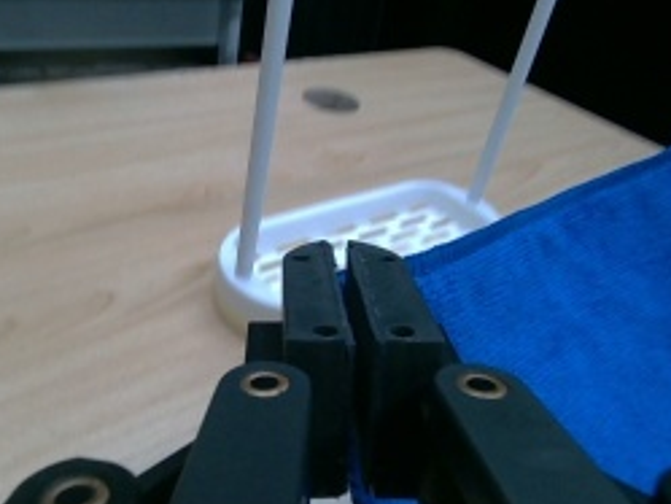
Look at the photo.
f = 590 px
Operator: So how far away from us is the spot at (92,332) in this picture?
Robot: 23.8cm
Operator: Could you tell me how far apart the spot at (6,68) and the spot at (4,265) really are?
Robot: 187.0cm
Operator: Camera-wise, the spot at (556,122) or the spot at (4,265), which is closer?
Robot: The spot at (4,265)
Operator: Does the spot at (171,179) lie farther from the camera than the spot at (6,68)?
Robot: Nope
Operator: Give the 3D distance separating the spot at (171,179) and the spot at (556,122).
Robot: 38.0cm
